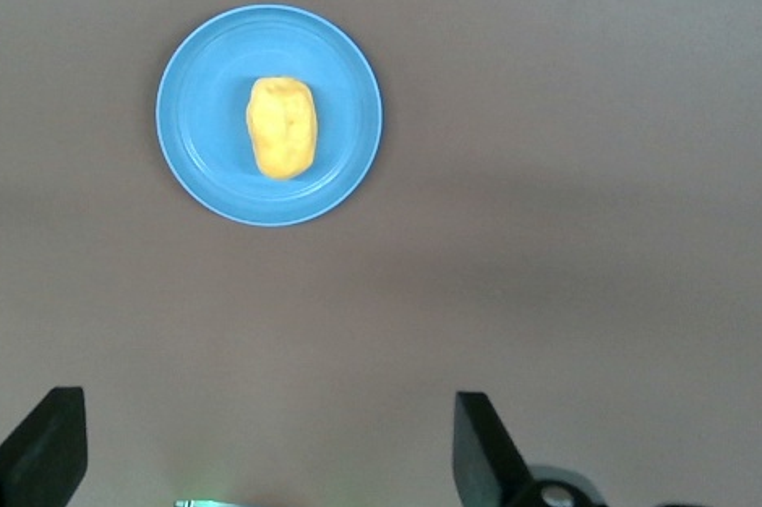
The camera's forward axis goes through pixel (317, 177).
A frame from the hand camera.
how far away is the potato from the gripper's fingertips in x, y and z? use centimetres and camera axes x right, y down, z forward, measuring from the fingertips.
(-1.9, -10.4, 36.9)
